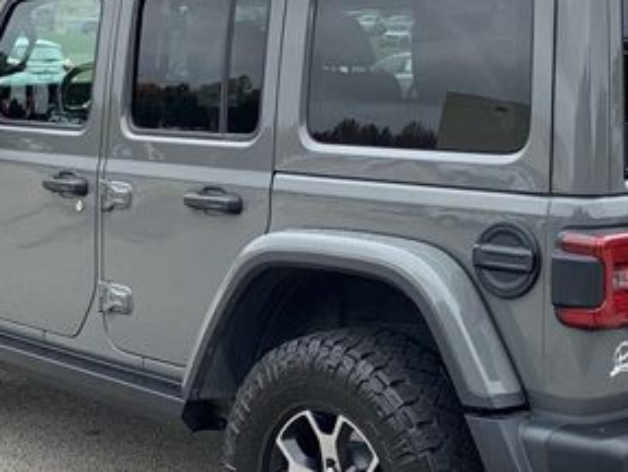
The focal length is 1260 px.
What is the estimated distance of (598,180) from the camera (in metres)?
2.93

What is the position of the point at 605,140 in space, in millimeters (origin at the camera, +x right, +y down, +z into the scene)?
(682, -223, 2934)

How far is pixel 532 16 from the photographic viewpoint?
3.05 m

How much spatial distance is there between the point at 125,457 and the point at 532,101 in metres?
2.67

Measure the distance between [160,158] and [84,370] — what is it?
80 centimetres

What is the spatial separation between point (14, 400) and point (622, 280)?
366cm

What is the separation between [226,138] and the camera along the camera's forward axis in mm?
3808

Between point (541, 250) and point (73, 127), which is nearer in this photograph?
point (541, 250)

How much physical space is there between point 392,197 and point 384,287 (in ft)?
1.12

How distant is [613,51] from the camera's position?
2964 millimetres

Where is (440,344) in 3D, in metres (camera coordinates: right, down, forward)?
(0.31, 0.26, 3.05)

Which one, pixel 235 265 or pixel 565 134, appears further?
pixel 235 265

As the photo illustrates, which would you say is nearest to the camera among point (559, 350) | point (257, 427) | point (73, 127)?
point (559, 350)

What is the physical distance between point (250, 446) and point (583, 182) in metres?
1.23

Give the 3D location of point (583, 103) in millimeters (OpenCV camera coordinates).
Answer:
(632, -311, 2939)

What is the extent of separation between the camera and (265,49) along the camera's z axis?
3.72 meters

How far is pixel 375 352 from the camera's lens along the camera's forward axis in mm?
3252

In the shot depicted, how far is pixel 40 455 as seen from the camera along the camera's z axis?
5.07 metres

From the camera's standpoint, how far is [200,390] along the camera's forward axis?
12.3ft

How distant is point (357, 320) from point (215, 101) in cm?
82

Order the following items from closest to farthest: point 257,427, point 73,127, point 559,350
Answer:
point 559,350 → point 257,427 → point 73,127

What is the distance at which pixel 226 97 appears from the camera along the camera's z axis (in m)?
3.85

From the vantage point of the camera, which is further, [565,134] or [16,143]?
[16,143]
